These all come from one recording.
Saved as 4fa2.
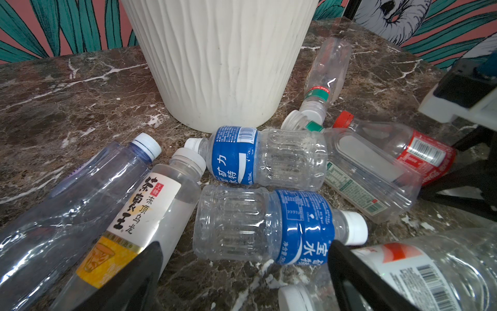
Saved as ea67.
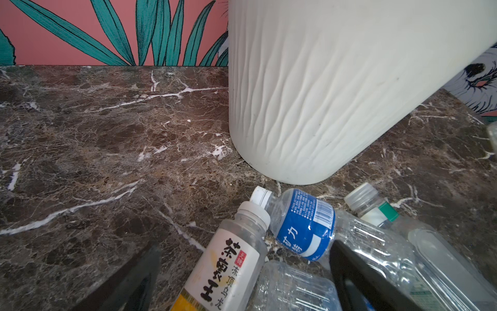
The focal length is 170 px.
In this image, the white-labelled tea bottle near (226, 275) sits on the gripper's left.
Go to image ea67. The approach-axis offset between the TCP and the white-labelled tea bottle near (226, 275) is 2.6 centimetres.
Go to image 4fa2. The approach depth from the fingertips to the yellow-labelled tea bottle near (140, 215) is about 4.5 centimetres.
